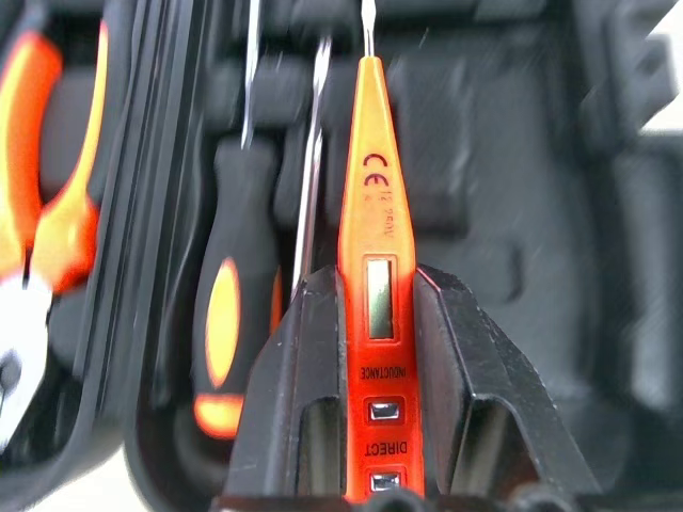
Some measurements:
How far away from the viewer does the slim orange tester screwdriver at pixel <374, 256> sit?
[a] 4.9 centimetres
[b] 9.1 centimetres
b
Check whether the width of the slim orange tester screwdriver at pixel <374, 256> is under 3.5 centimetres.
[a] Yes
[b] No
a
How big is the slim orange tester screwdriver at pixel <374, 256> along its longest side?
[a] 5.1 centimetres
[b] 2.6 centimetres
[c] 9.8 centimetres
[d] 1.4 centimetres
c
